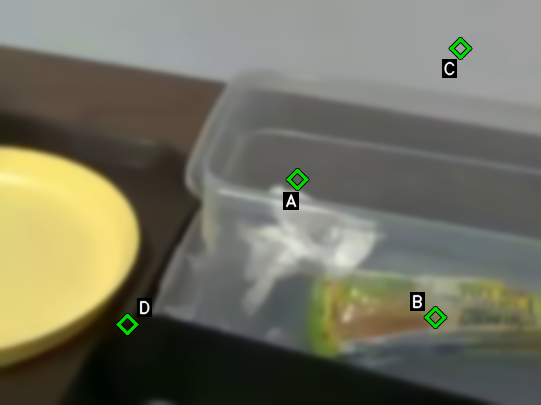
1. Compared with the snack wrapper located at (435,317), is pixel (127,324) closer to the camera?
yep
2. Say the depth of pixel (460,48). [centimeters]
58.0
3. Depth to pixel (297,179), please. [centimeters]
40.0
